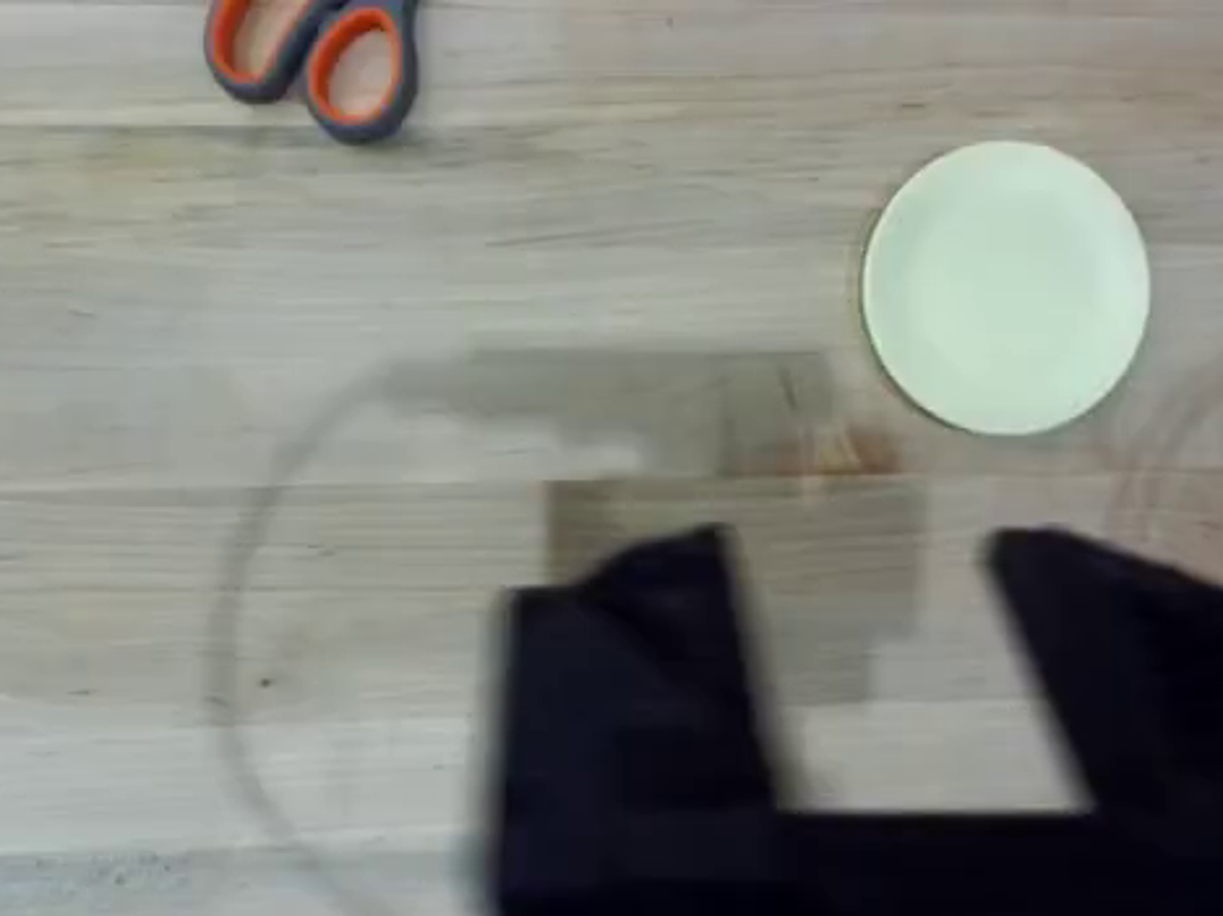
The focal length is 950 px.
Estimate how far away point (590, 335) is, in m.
0.370
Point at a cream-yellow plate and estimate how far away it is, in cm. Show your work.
Position in the image: (1007, 264)
Opposite edges: (1006, 144), (1006, 434)
Apparent size = 434 - 144 = 290 px
Physical size ~ 11.4 cm
Distance = focal length * physical size / apparent size = 950 * 11.4 / 290 = 37.3 cm
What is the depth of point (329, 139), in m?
0.364
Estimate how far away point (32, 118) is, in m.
0.358
